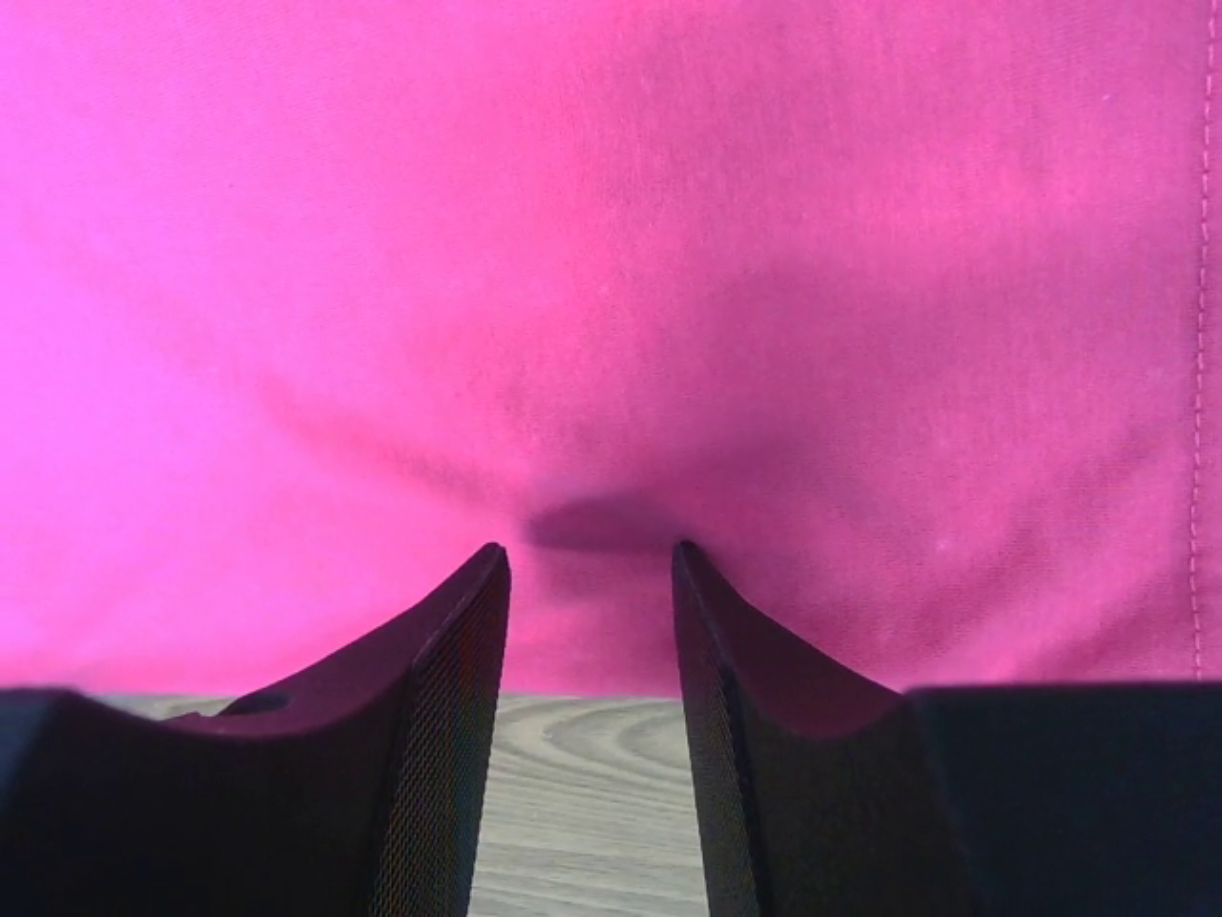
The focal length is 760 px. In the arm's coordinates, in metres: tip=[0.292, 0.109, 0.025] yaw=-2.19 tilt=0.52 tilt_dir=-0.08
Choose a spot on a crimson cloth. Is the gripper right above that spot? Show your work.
Crimson cloth: at (829, 291)
Where the gripper would land: (601, 539)
Error right in the picture ≈ 0.041 m
Error up in the picture ≈ 0.053 m
Picture right, in the arm's axes = (cos(yaw), sin(yaw)) = (cos(-2.19), sin(-2.19)) = (-0.580, -0.814)
Picture up, in the arm's axes = (-sin(yaw), cos(yaw)) = (0.814, -0.580)
Move = error right * picture right + error up * picture up = 0.041 * (-0.580, -0.814) + 0.053 * (0.814, -0.580) = (0.019, -0.064) m
Target = tip + move = (0.292, 0.109) + (0.019, -0.064) = (0.311, 0.045) m
Length of the move = sqrt(0.019^2 + (-0.064)^2) = 0.067 m
Lined up (within 0.02 m)? 0.067 >= 0.02, so no
